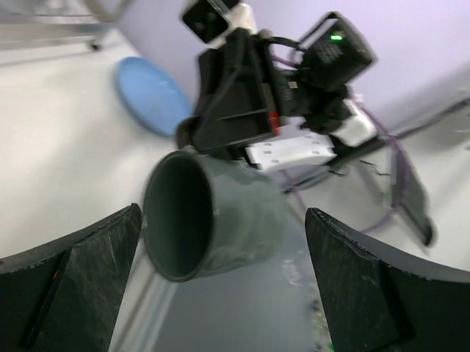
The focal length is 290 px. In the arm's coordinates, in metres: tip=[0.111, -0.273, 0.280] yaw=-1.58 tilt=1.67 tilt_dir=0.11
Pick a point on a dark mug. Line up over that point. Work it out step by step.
Dark mug: at (216, 213)
Spot straight below the gripper: (10, 334)
Gap right in the picture: about 0.012 m
Gap up in the picture: about 0.017 m
Picture right, in the arm's axes = (cos(yaw), sin(yaw)) = (cos(-1.58), sin(-1.58)) = (-0.009, -1.000)
Picture up, in the arm's axes = (-sin(yaw), cos(yaw)) = (1.000, -0.009)
Move = gap right * picture right + gap up * picture up = 0.012 * (-0.009, -1.000) + 0.017 * (1.000, -0.009) = (0.017, -0.012) m
Target = tip + move = (0.111, -0.273) + (0.017, -0.012) = (0.128, -0.285) m
Length of the move = sqrt(0.017^2 + (-0.012)^2) = 0.021 m
Already lined up (within 0.02 m)? 0.021 >= 0.02, so no
